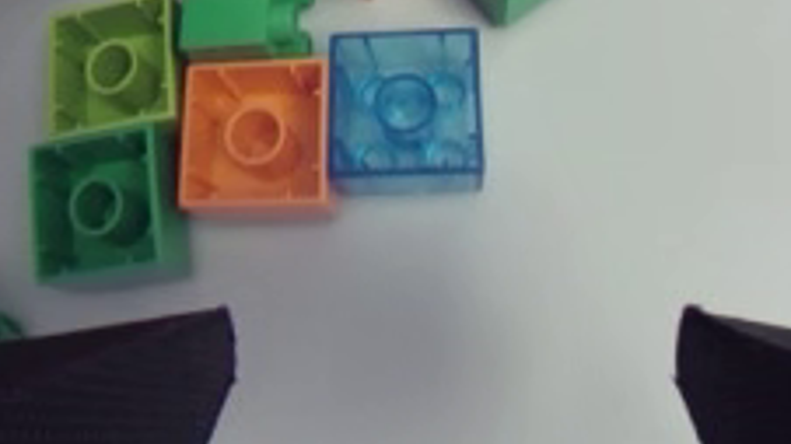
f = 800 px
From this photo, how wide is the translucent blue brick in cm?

roughly 3.1 centimeters

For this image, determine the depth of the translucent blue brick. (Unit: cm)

The camera is 16.6 centimeters from the translucent blue brick.

